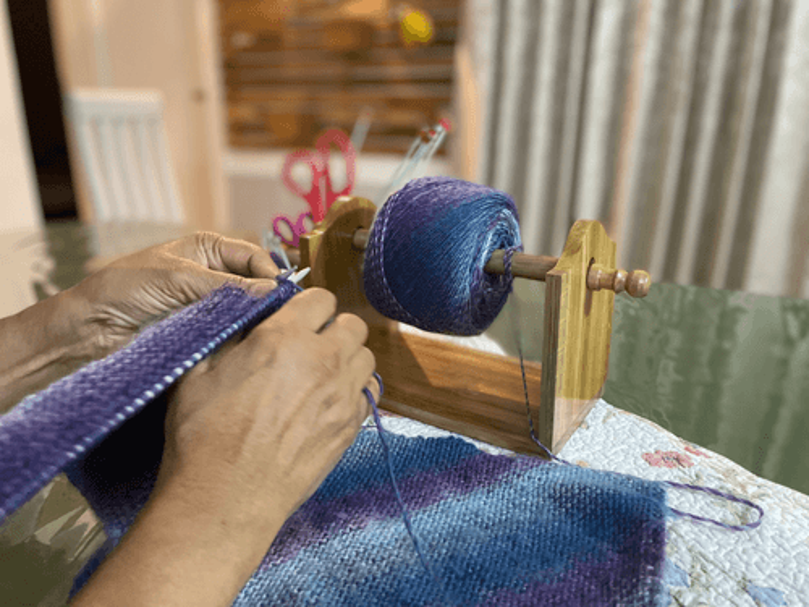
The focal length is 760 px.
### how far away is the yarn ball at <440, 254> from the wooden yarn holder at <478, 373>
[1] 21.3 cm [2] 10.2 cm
2

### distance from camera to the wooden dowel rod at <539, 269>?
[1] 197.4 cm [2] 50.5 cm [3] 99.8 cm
2

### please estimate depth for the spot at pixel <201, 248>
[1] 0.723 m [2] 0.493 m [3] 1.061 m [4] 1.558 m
2

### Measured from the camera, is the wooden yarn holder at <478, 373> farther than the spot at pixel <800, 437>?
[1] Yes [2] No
1

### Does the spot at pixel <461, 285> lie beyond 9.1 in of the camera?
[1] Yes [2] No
1

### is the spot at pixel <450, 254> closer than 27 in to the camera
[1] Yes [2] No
1

